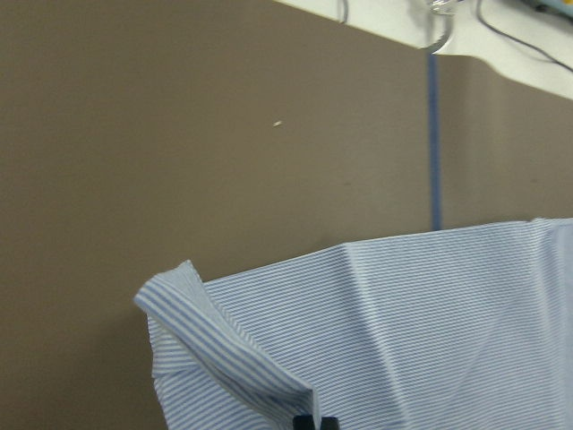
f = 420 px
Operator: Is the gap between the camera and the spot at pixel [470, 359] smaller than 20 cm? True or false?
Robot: false
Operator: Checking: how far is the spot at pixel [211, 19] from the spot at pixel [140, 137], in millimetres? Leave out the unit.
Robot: 124
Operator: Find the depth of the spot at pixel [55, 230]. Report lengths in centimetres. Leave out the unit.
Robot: 25.6
